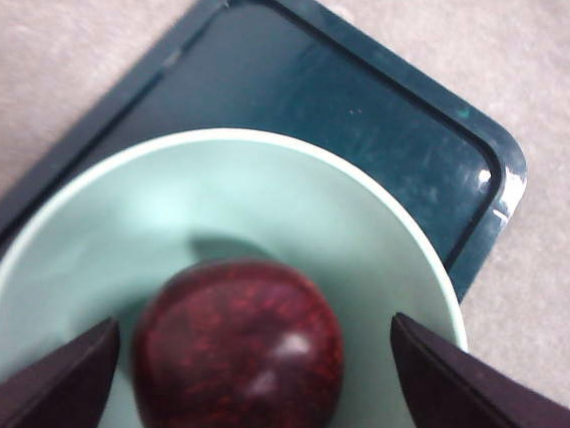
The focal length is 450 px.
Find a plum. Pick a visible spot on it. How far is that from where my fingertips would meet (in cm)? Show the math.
Where the fingertips would meet: at (260, 328), depth ≈ 12.3 cm
Plum: at (240, 363), depth ≈ 10.4 cm
Forward = object depth - fingertip depth = 10.4 - 12.3 = -1.9 cm
Right of the fingertips ≈ -0.5 cm
Down from the fingertips ≈ 0.3 cm
Distance = sqrt(forward^2 + right^2 + down^2) = sqrt((-1.9)^2 + (-0.5)^2 + 0.3^2) = 2.0 cm
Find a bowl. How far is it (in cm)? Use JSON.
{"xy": [80, 250], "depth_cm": 13.3}
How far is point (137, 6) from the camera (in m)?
0.209
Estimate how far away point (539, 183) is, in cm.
20.1
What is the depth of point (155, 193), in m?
0.144
